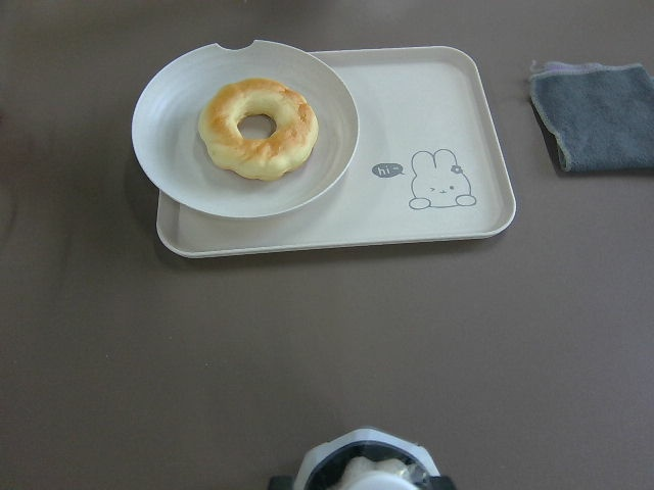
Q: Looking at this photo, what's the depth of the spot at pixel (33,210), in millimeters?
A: 418mm.
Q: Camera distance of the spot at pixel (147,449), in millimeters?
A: 333mm.
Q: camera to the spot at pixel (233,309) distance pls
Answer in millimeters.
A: 378mm.
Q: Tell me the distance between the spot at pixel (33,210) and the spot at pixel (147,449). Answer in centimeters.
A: 23.5cm.
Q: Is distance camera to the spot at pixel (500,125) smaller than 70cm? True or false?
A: True.
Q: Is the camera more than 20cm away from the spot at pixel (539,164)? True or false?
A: True.
